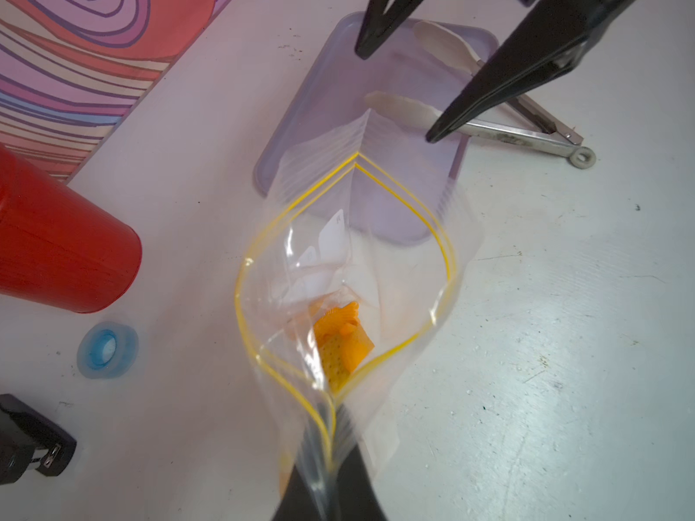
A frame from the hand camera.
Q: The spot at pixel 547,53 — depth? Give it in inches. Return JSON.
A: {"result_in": 5.2}
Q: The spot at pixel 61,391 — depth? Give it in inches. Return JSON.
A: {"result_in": 10.8}
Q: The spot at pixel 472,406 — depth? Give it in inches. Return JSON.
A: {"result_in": 10.0}
